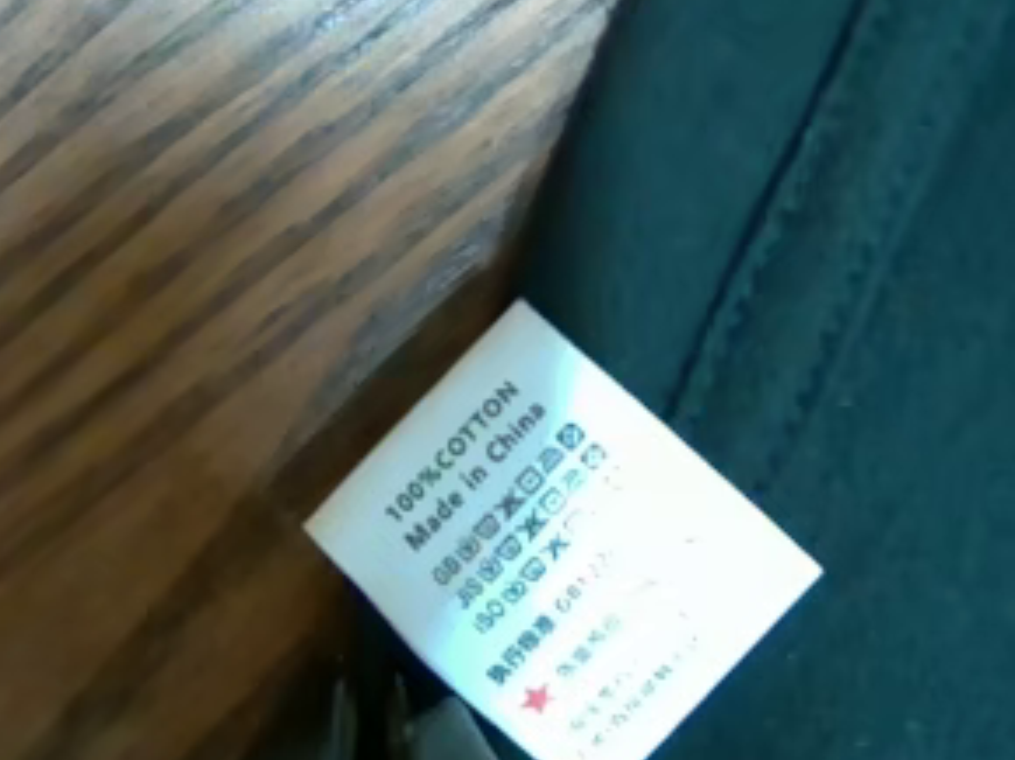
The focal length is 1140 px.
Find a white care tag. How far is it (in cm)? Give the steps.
Pixel: (568, 565)
Edges: (410, 415), (706, 693)
Size in pixels = √((706 − 410)² + (693 − 415)²) = 406 px
True size ≈ 3.4 cm
Depth = focal length × true size / size in pixels = 1140 × 3.4 / 406 = 9.5 cm
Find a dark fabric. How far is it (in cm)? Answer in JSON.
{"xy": [1013, 236], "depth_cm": 9.6}
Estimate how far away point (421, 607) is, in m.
0.092
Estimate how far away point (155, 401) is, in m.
0.094
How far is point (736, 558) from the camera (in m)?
0.094
